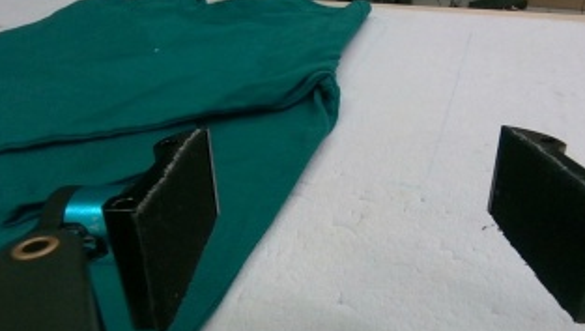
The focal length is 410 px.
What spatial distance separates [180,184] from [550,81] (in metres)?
0.258

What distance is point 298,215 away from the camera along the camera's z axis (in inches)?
7.19

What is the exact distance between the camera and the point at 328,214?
181mm

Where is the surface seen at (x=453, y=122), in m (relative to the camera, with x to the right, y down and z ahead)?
(0.092, -0.025, 0.228)

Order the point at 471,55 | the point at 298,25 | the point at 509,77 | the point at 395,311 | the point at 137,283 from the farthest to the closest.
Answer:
the point at 298,25 > the point at 471,55 > the point at 509,77 > the point at 395,311 > the point at 137,283

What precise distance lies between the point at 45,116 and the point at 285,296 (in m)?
0.214

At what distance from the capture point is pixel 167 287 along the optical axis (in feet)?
0.272

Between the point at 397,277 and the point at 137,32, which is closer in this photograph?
the point at 397,277

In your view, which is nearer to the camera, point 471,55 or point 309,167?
point 309,167

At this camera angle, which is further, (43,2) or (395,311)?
(43,2)

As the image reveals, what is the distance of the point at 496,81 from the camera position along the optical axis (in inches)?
10.25

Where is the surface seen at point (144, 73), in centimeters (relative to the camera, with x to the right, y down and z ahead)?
(-11.0, -6.9, 31.6)

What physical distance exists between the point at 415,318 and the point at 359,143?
10.7cm

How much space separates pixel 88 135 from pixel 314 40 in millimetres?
186

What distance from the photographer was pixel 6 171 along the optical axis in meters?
0.226

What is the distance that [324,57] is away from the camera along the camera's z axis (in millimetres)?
305

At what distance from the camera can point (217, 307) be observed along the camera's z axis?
0.492 ft

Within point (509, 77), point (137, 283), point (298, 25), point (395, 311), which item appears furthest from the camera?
point (298, 25)

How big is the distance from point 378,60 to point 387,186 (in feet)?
0.471

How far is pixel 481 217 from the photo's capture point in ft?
0.550

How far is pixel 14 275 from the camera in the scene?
0.063 metres

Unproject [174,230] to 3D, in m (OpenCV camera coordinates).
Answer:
(-0.025, 0.014, 0.088)

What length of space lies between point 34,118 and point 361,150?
0.694ft
